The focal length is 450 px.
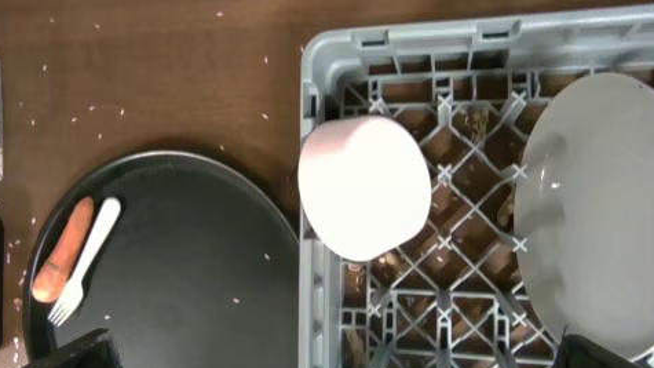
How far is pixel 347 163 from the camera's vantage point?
1.068 feet

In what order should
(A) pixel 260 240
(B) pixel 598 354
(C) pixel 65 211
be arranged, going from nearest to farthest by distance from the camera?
(B) pixel 598 354
(A) pixel 260 240
(C) pixel 65 211

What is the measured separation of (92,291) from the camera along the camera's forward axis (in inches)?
20.13

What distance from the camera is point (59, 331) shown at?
0.52m

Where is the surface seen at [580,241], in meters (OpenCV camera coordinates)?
(0.178, 0.041, 0.311)

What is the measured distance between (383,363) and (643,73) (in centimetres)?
33.2

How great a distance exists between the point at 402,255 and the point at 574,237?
14.8cm

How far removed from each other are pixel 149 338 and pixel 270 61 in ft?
1.08

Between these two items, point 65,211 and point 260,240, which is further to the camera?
point 65,211

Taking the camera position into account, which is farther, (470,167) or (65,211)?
(65,211)

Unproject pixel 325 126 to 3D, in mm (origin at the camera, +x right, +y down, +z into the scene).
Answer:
(-1, -45, 352)

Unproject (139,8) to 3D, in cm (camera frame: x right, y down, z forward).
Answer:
(-21.8, -20.3, 52.3)

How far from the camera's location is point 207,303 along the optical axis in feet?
1.56

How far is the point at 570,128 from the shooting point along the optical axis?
1.064ft

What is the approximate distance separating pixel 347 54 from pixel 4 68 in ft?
1.53

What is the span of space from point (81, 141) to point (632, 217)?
21.61 inches

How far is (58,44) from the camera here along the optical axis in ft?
1.80

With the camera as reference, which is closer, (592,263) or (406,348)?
(592,263)

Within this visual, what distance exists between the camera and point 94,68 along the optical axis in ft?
1.75

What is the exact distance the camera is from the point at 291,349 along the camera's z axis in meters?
0.45

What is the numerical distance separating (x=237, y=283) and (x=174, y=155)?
152 millimetres

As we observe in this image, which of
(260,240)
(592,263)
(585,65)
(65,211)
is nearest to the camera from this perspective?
(592,263)

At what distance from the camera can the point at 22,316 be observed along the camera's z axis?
21.19 inches
